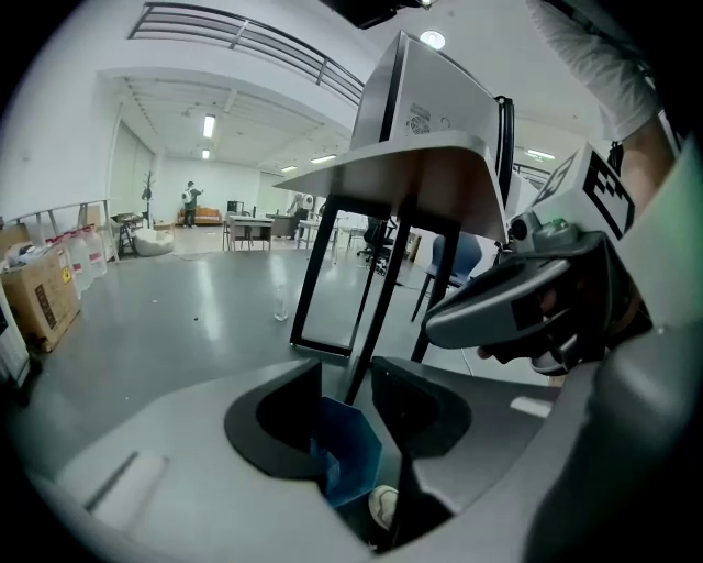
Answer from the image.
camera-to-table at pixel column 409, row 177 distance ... 8.1in
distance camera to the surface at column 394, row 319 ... 53.9in
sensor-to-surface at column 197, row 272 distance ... 53.2in
